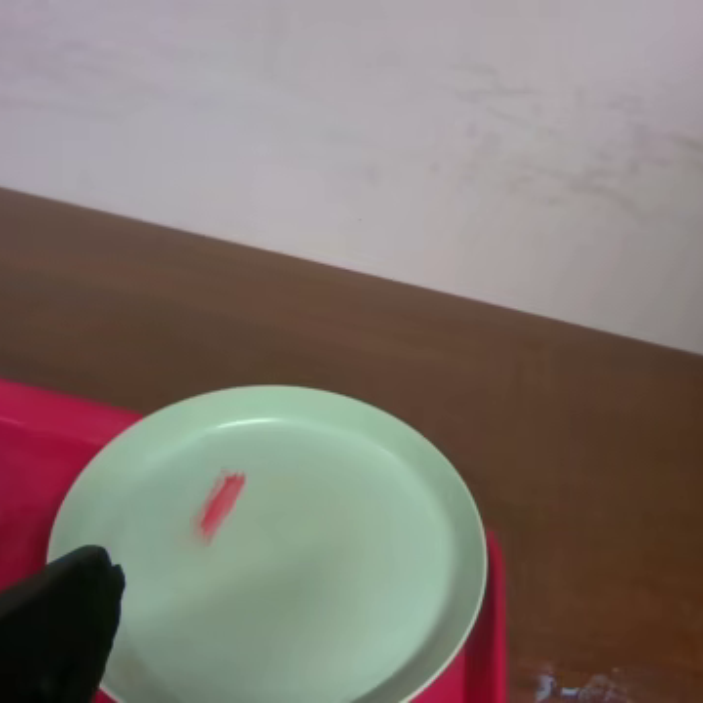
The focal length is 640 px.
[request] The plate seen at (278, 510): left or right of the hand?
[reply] Left.
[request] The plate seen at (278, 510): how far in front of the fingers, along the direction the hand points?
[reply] 17.9cm.
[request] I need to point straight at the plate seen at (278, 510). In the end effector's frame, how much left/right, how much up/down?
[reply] Left 7.0cm; down 13.1cm.
